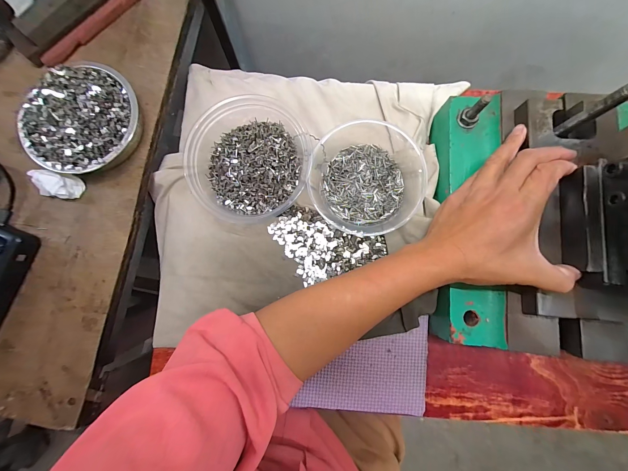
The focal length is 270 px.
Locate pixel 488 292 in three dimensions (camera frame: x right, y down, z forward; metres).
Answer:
(0.165, 0.054, 0.255)

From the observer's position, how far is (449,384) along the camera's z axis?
0.300 m

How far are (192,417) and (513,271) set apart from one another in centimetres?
25.2

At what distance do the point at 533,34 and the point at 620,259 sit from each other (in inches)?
15.76

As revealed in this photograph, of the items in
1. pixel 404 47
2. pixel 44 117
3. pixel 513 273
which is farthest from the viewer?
pixel 404 47

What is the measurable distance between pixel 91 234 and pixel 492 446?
1274 millimetres

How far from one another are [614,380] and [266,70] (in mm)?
720

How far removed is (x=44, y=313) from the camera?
28.1 centimetres

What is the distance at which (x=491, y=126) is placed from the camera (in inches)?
10.96

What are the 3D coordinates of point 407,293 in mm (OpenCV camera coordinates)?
(78, 48, 223)

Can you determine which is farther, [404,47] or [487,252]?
[404,47]

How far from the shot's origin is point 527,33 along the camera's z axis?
411 millimetres

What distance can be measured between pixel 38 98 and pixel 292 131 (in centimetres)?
25.4

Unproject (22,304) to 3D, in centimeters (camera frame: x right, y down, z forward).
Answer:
(-30.8, 7.3, 28.3)

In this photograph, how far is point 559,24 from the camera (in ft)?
1.277

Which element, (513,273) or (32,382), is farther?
(32,382)

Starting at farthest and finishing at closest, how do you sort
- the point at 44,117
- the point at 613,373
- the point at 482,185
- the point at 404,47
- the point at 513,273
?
the point at 404,47, the point at 613,373, the point at 44,117, the point at 482,185, the point at 513,273

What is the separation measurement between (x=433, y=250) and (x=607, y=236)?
126mm

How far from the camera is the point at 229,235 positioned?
309 millimetres

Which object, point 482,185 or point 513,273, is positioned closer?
point 513,273

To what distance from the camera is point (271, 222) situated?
1.017 feet

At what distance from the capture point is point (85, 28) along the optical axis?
30.8cm

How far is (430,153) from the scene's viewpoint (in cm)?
30.5
